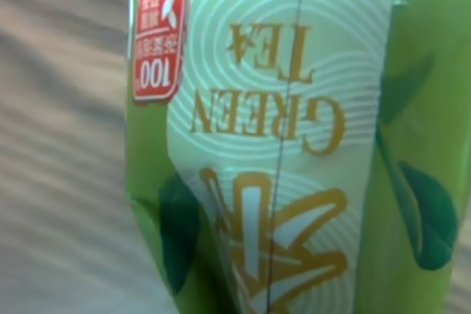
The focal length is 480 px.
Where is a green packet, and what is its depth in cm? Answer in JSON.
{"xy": [319, 50], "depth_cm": 5.8}
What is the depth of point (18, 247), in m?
0.12
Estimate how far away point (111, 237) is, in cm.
11.6
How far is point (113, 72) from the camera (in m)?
0.11
